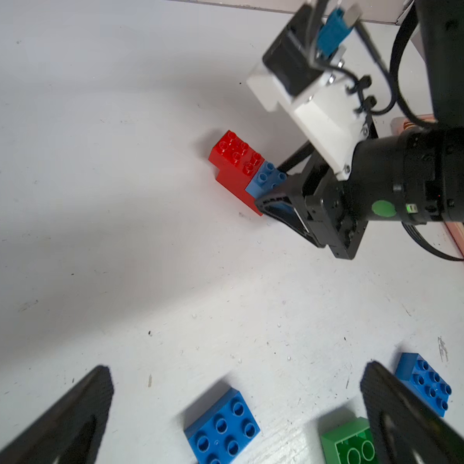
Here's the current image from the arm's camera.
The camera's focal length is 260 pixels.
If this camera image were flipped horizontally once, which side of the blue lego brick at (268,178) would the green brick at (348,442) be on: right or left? left
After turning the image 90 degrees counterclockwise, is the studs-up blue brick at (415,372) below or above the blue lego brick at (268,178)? above
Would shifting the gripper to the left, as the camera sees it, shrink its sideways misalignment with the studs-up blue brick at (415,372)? no
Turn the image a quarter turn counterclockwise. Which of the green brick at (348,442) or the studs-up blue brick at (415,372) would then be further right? the green brick
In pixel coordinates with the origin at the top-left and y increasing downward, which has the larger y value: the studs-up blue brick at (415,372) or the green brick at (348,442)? the green brick
